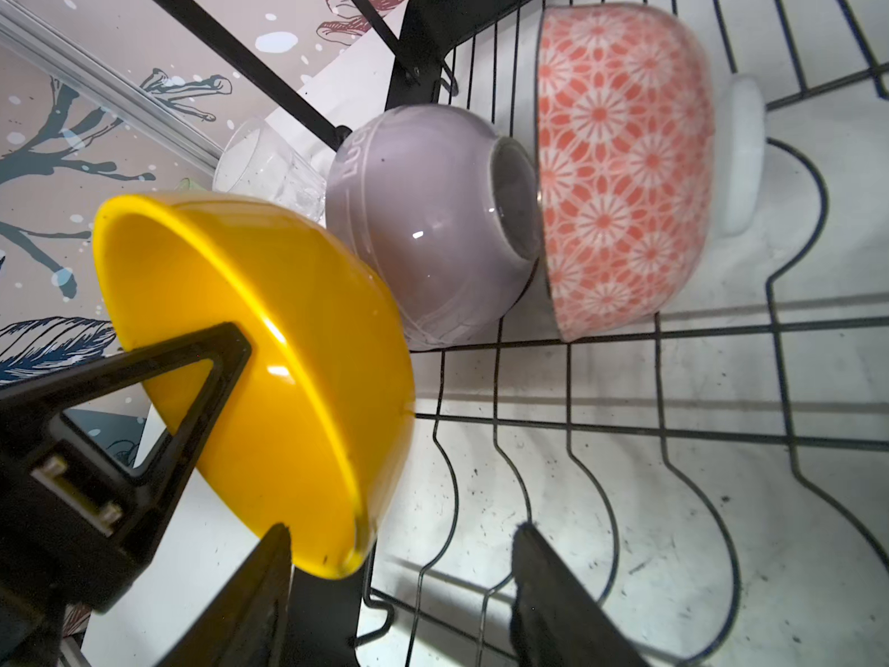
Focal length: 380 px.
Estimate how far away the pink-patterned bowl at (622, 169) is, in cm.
10.6
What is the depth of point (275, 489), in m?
0.144
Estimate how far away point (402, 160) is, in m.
0.152
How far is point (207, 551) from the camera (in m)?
0.356
